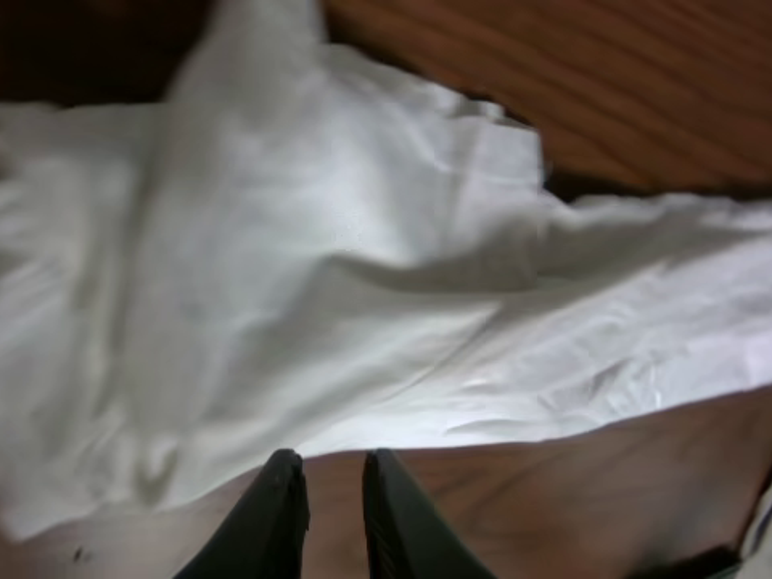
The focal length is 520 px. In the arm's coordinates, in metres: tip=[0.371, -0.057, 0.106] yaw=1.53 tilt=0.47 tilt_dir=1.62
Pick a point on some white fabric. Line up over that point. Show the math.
White fabric: pixel (129, 296)
Spot straight below the gripper: (199, 281)
Gap right in the picture ≈ -0.023 m
Gap up in the picture ≈ -0.003 m
Picture right, in the arm's axes = (cos(yaw), sin(yaw)) = (cos(1.53), sin(1.53)) = (0.041, 0.999)
Picture up, in the arm's axes = (-sin(yaw), cos(yaw)) = (-0.999, 0.041)
Move = gap right × picture right + gap up × picture up = -0.023 × (0.041, 0.999) + (-0.003) × (-0.999, 0.041) = (0.002, -0.023) m
Target = tip + move = (0.371, -0.057) + (0.002, -0.023) = (0.373, -0.080) m
Distance to move = √(0.002² + (-0.023)²) = 0.023 m
Lined up to begin with (within 0.02 m)? 0.023 ≥ 0.02, so no
